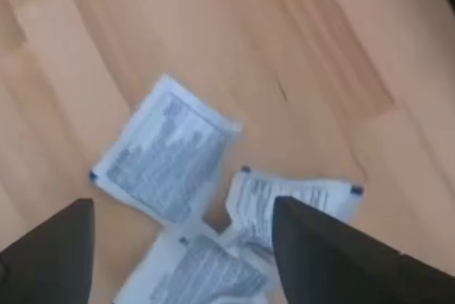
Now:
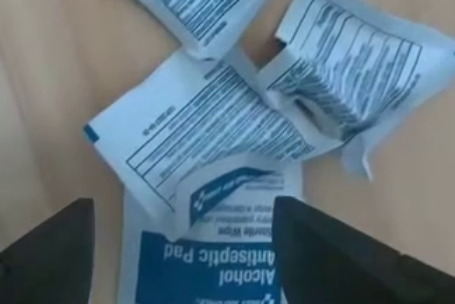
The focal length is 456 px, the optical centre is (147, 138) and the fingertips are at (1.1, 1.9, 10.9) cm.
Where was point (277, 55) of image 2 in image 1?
[230, 221]
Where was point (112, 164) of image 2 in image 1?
out of view
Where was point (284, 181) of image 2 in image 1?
out of view
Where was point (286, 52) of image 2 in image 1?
[236, 218]
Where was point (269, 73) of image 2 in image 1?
[228, 234]
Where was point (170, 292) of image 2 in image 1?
out of view
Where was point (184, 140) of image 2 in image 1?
[178, 296]
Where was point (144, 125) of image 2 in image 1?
[150, 291]
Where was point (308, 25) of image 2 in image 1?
[246, 197]
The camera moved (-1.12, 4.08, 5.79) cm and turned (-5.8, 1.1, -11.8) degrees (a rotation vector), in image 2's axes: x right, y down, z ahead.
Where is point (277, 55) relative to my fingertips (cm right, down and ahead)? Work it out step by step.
Match in image 1: (230, 221)
Lens distortion: small
With the camera's turn undone = (230, 221) rotated by (5.8, -1.1, 11.8) degrees = (206, 188)
Disparity in y = 188 − 55 = 133 px
Pixels from centre = 188 − 138 = 50 px
Depth = (focal length × move down − pixels from centre × move ahead) / disparity = (456 × 4.08 − 50 × 5.79) / 133 = (1860.48 − 289.5) / 133 = 1570.98 / 133 = 11.8 cm
Right of the camera = (x − centre x) × depth / focal length = (277 − 147) × 11.8 / 456 = 3.4 cm
Down from the camera = (y − centre y) × depth / focal length = (55 − 138) × 11.8 / 456 = -2.1 cm
From the fingertips = (right, down, depth) − fingertips = (3.4, -2.1, 11.8) − (1.1, 1.9, 10.9) = (2.3, -4.0, 0.9) cm
Between the fingers? no
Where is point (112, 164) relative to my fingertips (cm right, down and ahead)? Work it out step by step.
Match in image 1: out of view, so can't triangulate
Estimated depth ≈ 10.4 cm
Right of the camera = (x − centre x) × depth / focal length = (112 − 147) × 10.4 / 456 = -0.8 cm
Down from the camera = (y − centre y) × depth / focal length = (164 − 138) × 10.4 / 456 = 0.6 cm
From the fingertips = (right, down, depth) − fingertips = (-0.8, 0.6, 10.4) − (1.1, 1.9, 10.9) = (-1.9, -1.3, -0.5) cm
Between the fingers? maybe
